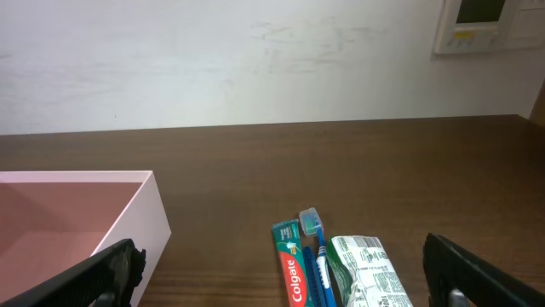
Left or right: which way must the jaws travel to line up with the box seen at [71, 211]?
Left.
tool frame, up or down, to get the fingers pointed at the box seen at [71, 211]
Down.
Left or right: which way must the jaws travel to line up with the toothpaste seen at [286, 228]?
Right.
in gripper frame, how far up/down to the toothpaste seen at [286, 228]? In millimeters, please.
Down: 146 mm.
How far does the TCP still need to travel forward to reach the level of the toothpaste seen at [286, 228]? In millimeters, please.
187 mm.
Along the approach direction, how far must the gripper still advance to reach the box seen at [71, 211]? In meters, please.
0.197 m.
